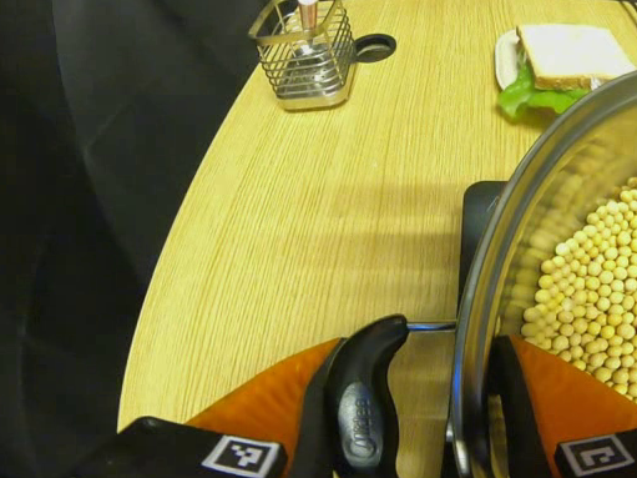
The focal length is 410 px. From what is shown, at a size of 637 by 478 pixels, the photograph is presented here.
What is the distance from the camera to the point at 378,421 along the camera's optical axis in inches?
4.26

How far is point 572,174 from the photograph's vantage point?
0.447ft

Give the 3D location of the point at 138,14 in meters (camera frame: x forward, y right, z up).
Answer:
(0.591, -0.376, 0.441)

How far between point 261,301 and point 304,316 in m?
0.04

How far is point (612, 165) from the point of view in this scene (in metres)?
0.14

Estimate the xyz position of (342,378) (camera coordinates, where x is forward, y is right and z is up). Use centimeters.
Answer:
(12.0, 0.5, -5.1)

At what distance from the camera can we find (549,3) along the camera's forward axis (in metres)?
0.38

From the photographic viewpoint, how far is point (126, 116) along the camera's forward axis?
2.263 feet

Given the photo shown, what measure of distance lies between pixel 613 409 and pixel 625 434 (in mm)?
15

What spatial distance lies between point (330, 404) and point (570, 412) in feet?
0.22

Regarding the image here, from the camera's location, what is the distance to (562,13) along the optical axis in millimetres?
366

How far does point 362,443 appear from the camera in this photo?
10.2 centimetres

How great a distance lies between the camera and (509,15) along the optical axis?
0.39 metres

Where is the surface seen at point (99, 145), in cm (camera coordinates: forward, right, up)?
(66.3, -43.0, 17.0)

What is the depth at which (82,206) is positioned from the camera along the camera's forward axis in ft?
2.15
